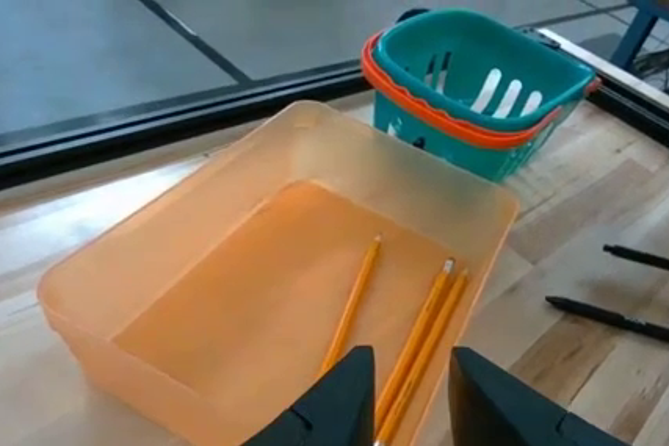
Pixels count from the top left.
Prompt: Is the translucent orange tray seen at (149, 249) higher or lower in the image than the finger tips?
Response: higher

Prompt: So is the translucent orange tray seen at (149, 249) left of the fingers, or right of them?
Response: left

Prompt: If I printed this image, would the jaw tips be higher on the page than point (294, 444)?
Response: yes

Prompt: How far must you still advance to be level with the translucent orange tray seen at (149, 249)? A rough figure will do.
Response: 19 centimetres

